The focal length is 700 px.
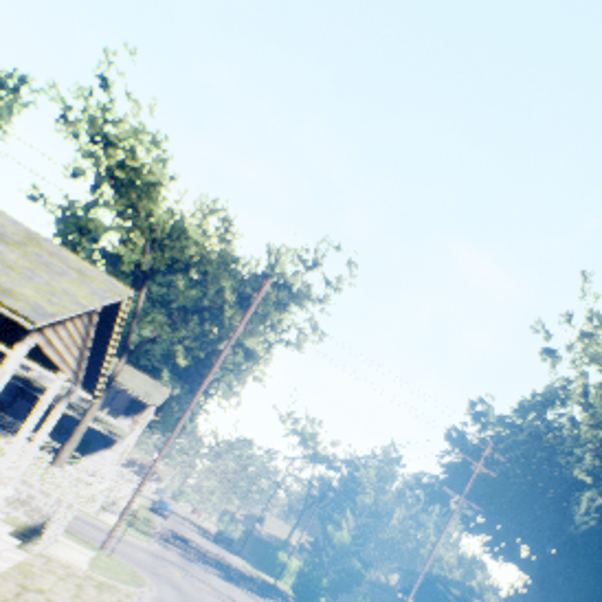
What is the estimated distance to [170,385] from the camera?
7224 centimetres

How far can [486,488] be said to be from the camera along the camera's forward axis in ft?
241

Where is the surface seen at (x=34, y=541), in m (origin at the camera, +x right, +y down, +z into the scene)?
(-7.59, 6.97, 20.22)

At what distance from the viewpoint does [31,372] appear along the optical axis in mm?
55655

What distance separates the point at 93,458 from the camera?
54.8 m

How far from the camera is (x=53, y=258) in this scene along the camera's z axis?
1580 cm

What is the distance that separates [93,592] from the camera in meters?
17.5

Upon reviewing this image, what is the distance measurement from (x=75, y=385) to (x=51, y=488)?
1914 centimetres

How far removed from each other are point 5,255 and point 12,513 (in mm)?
12232

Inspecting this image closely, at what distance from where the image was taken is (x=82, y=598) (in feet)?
52.6

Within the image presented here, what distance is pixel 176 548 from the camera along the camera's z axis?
43781mm

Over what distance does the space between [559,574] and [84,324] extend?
65355 mm

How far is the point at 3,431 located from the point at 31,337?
39.3 metres

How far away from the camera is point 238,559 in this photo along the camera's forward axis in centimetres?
6631

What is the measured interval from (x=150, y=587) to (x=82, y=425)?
18.2 m

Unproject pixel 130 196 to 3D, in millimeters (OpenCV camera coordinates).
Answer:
(-9016, -5140, 42243)

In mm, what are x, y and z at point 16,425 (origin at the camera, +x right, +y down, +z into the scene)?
(-20841, 9676, 54505)

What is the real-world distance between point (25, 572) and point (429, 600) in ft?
126
